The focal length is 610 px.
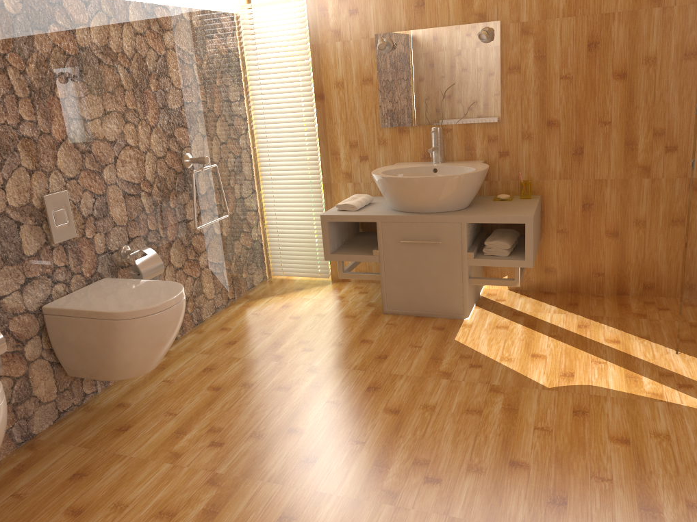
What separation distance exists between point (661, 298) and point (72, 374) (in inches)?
117

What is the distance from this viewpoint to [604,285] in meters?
3.42

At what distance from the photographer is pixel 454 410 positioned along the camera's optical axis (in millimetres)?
2391

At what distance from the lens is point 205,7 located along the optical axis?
133 inches

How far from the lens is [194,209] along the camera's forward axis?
10.4ft

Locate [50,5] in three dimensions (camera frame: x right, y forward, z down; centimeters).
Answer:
(-119, 242, -102)

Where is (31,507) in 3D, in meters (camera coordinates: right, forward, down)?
(-1.06, 2.03, 0.82)

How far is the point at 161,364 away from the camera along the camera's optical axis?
9.89 ft

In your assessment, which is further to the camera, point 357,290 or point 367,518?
point 357,290

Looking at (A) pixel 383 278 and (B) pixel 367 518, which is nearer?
(B) pixel 367 518

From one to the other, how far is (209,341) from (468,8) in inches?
88.7

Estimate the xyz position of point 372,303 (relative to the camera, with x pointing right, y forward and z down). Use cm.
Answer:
(14, 359, 25)

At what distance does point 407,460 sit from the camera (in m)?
2.11

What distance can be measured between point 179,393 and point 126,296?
1.76 feet

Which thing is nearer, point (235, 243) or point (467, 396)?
point (467, 396)

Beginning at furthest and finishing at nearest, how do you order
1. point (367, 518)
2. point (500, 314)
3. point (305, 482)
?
point (500, 314) > point (305, 482) > point (367, 518)

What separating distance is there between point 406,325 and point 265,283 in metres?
1.24

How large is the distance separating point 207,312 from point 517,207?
182cm

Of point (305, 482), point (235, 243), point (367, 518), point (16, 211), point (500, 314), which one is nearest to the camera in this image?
point (367, 518)

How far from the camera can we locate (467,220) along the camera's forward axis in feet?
10.1

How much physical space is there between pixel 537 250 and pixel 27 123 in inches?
98.6

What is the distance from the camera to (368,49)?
11.5 feet

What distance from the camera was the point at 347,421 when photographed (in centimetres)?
238
